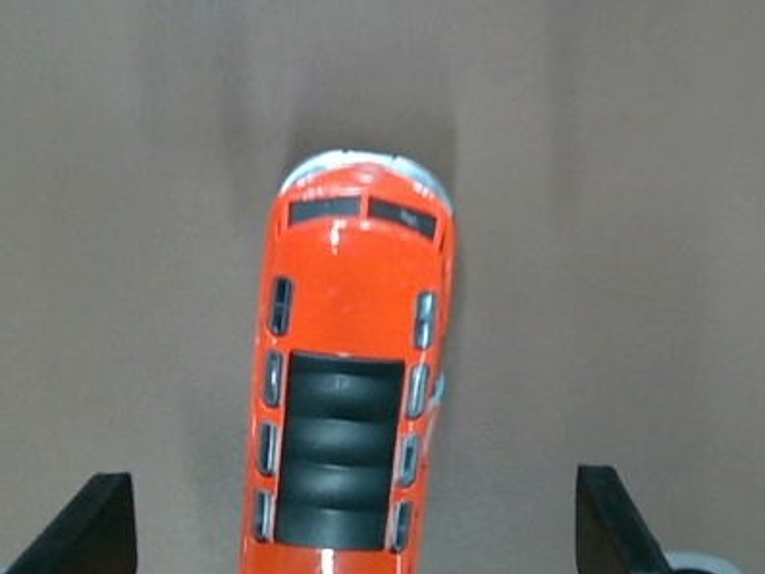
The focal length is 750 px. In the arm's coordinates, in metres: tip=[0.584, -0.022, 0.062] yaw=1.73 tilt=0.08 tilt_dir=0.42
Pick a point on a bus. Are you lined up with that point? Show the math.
Bus: at (347, 407)
Where the gripper would land: (361, 465)
Error right in the image ~ -0.003 m
Error up in the image ~ 0.015 m
Image right, in the arm's axes = (cos(yaw), sin(yaw)) = (cos(1.73), sin(1.73)) = (-0.159, 0.987)
Image up, in the arm's axes = (-sin(yaw), cos(yaw)) = (-0.987, -0.159)
Move = error right * image right + error up * image up = -0.003 * (-0.159, 0.987) + 0.015 * (-0.987, -0.159) = (-0.014, -0.005) m
Target = tip + move = (0.584, -0.022) + (-0.014, -0.005) = (0.570, -0.027) m
Distance to move = sqrt((-0.014)**2 + (-0.005)**2) = 0.015 m
Lined up (within 0.02 m)? 0.015 < 0.02, so yes
